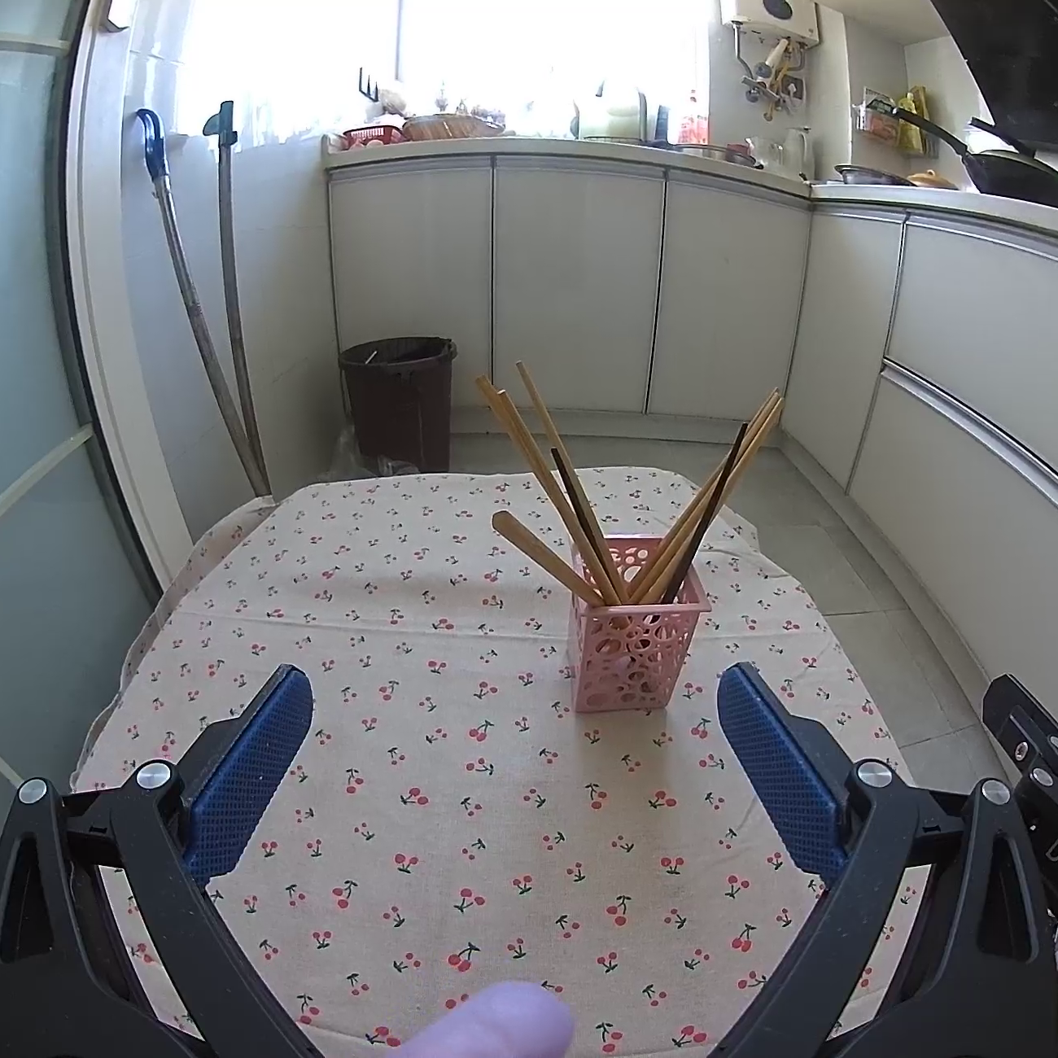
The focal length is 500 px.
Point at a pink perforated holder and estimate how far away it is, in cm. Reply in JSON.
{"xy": [628, 652], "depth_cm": 29.6}
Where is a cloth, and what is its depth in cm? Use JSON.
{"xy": [456, 832], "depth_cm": 25.7}
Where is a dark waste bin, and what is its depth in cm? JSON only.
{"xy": [397, 380], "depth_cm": 95.5}
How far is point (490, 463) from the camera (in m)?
1.222
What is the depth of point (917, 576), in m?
0.713
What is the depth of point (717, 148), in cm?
100.1
